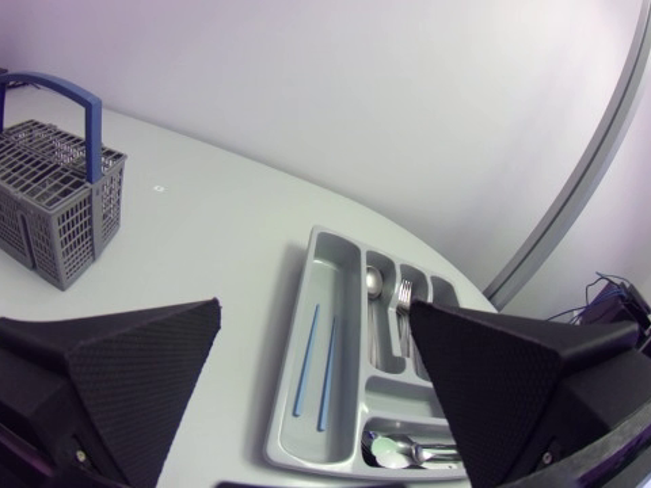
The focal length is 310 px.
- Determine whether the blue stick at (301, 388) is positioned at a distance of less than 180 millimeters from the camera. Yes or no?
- No
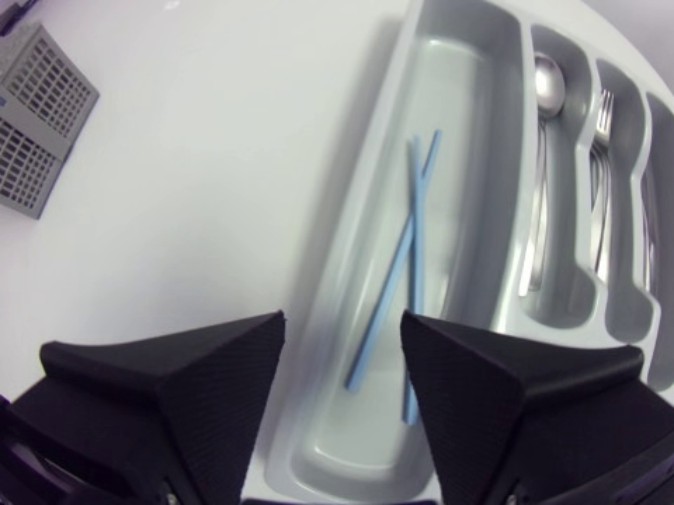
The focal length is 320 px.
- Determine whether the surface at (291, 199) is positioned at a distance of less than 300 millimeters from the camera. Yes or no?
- Yes
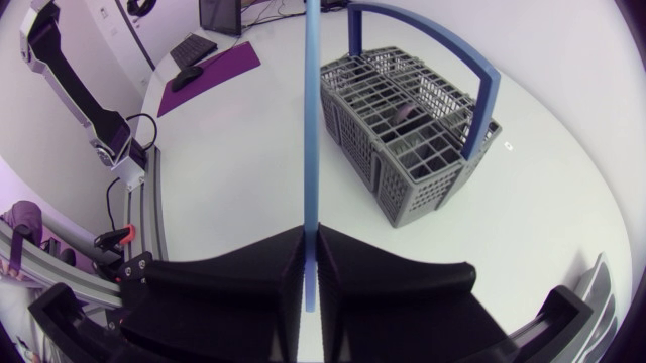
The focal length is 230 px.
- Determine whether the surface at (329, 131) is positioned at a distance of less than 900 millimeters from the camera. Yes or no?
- Yes
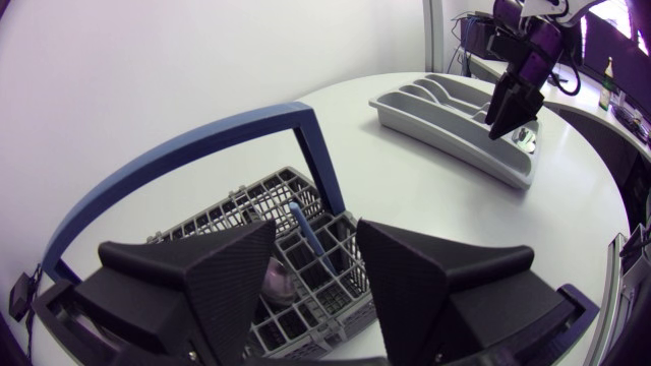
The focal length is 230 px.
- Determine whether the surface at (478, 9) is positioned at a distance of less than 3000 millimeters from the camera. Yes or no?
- Yes
